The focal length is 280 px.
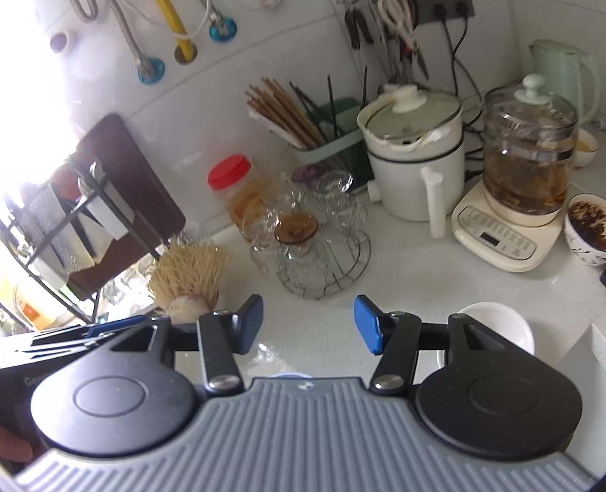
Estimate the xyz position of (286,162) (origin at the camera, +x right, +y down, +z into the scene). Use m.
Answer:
(-0.041, -0.136, 0.534)

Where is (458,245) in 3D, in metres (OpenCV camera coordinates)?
(0.241, 0.021, 0.403)

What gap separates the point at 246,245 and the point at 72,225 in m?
0.369

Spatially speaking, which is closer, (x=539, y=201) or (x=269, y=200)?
(x=539, y=201)

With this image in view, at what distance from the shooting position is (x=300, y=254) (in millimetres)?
384

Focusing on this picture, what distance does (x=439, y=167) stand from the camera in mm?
373

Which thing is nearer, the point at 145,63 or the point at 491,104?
the point at 491,104

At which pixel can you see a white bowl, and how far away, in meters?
(496, 322), 0.273 meters

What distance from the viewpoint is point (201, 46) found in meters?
0.417

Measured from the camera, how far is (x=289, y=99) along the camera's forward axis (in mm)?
476

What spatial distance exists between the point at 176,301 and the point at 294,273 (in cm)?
19.4

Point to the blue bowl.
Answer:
(290, 376)

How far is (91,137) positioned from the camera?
41.2 centimetres

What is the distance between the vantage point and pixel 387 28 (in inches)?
15.43

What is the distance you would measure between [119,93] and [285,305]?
1.695 feet

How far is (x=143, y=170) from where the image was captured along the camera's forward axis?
0.477 meters

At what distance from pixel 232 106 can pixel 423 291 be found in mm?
481

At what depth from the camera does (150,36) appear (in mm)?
362

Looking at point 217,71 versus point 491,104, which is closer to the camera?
point 491,104
